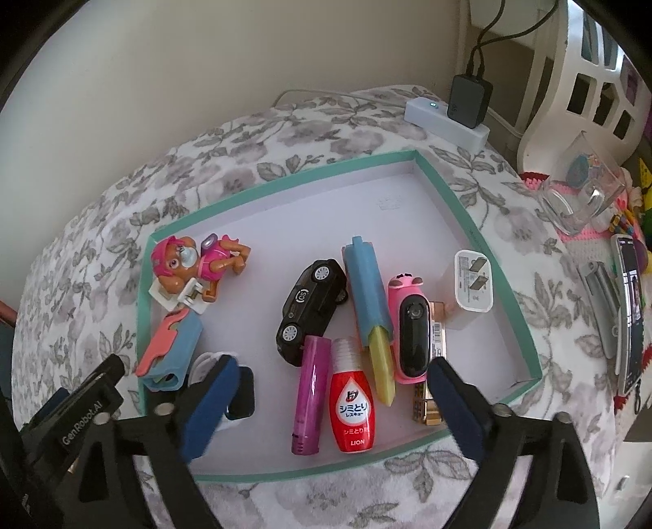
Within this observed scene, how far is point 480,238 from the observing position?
0.169 metres

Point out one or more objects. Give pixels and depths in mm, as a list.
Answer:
- teal tray (470, 230): 178 mm
- magenta tube (310, 391): 147 mm

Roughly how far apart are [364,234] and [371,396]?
5.14 inches

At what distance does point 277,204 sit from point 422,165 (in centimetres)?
14.8

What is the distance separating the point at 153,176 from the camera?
0.320 m

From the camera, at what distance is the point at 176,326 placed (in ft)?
0.548

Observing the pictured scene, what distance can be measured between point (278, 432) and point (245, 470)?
0.149ft

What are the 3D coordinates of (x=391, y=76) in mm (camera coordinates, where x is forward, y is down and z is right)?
(347, -408, 118)

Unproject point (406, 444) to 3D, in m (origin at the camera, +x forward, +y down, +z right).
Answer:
(0.126, 0.096, 0.046)

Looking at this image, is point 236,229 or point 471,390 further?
point 236,229

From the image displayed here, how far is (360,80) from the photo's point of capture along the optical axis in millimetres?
351

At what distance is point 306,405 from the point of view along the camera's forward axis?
0.144 m

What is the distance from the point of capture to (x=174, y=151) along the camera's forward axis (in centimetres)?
34.2

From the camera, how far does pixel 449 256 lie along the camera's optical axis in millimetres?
194

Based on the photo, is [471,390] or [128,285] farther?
[128,285]

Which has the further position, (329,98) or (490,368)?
(329,98)

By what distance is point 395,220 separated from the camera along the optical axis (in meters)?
0.214

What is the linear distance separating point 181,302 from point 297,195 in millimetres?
147
